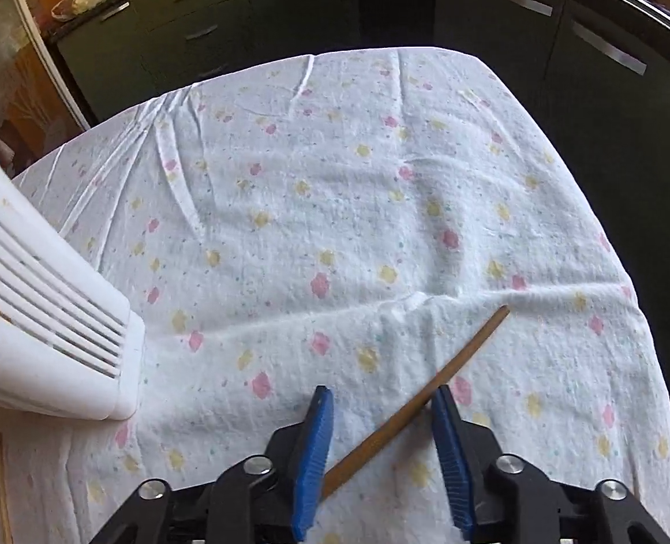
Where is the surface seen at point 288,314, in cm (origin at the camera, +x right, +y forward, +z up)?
(-1.9, 14.6, -1.7)

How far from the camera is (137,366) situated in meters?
0.139

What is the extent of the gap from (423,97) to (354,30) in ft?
4.721

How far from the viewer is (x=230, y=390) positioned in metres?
0.132

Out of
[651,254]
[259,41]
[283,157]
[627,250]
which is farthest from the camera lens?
[259,41]

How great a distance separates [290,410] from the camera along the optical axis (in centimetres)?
12.5

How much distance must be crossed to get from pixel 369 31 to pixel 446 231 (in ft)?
4.460

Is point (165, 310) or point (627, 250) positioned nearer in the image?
point (165, 310)

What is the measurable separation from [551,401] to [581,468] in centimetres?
3.1

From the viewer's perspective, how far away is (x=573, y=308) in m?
0.130

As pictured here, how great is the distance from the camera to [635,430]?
0.321ft

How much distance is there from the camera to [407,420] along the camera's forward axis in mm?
119

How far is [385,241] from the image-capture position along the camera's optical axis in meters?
0.159

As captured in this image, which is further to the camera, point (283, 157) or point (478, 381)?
point (283, 157)

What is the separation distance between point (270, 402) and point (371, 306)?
56 millimetres

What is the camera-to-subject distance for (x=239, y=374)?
134 mm

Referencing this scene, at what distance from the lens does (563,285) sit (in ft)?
0.447

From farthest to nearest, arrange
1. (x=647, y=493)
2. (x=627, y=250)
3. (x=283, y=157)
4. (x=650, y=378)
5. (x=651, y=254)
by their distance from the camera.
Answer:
(x=627, y=250) → (x=651, y=254) → (x=283, y=157) → (x=650, y=378) → (x=647, y=493)

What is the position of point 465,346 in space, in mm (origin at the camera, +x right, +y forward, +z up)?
(50, 129, -29)

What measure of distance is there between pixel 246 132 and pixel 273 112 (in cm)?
2.6

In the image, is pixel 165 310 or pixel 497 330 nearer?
pixel 497 330

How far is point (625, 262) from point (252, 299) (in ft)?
1.683

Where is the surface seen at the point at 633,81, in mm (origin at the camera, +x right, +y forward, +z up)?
(348, 272, 255)
